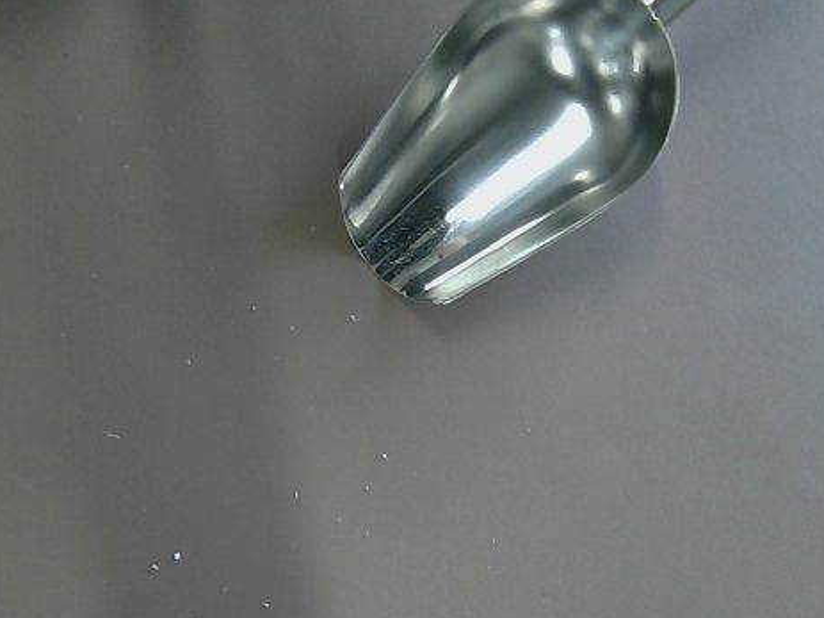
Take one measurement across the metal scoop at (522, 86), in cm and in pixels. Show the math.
Physical size ≈ 9.7 cm
Endpoints: (450, 29), (640, 179)
Size in the image = √((640 - 450)² + (179 - 29)²) = 242 px
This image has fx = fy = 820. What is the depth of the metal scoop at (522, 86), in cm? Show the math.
Depth = focal length · physical size / size in the image = 820 · 9.7 / 242 = 32.9 cm
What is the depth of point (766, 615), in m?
0.370
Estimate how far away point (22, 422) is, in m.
0.367
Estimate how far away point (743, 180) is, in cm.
36.4
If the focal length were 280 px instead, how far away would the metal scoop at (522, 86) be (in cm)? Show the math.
Depth = focal length · physical size / size in the image = 280 · 9.7 / 242 = 11.2 cm
